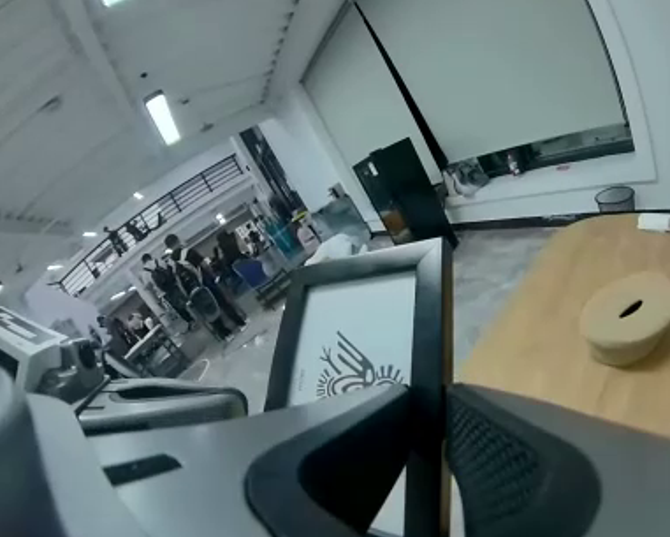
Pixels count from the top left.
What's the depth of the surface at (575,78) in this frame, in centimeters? 85.6 centimeters.
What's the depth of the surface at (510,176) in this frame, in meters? 1.692 meters.
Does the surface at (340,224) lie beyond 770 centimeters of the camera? No.
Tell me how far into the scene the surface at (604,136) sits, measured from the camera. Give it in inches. 38.7 inches.
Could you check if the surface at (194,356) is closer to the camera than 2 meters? No.
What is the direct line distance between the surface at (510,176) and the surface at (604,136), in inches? 30.6 inches.
